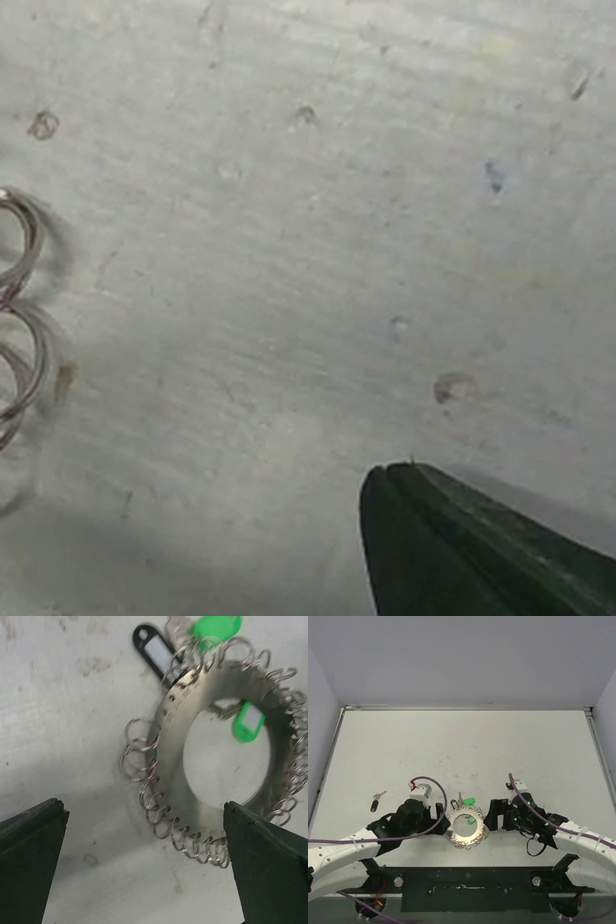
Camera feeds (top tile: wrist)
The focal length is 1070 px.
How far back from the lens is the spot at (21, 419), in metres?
0.180 metres
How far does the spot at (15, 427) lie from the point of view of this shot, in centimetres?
18.0 centimetres
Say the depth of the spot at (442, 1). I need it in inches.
6.4 inches
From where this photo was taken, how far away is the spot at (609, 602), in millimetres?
96 millimetres
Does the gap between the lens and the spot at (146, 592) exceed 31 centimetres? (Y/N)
N
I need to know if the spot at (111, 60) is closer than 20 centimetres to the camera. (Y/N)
Y
